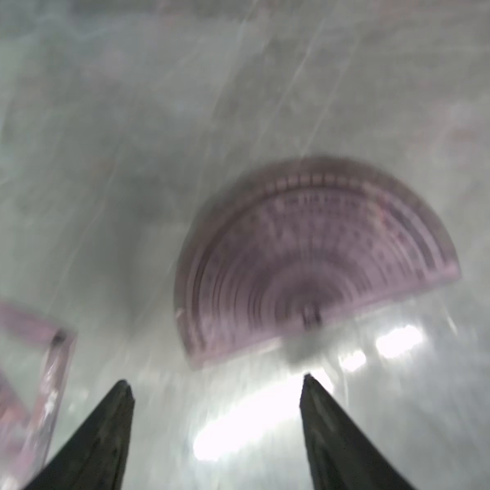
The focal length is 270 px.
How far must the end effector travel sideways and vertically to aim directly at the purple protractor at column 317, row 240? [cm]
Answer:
3.9 cm right, 4.2 cm up.
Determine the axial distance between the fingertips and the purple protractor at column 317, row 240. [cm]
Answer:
Around 2.8 cm.
